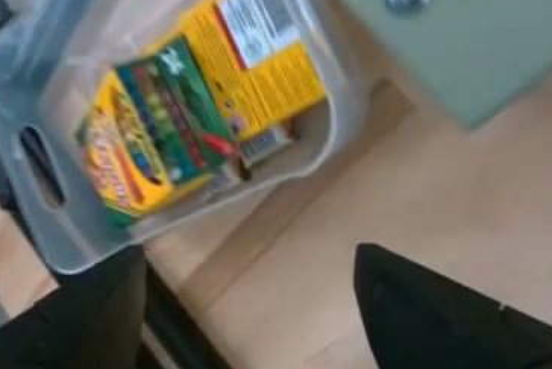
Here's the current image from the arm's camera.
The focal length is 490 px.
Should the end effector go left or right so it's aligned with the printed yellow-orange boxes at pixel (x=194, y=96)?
left
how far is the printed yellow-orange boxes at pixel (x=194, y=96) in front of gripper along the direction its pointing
about 16.1 centimeters
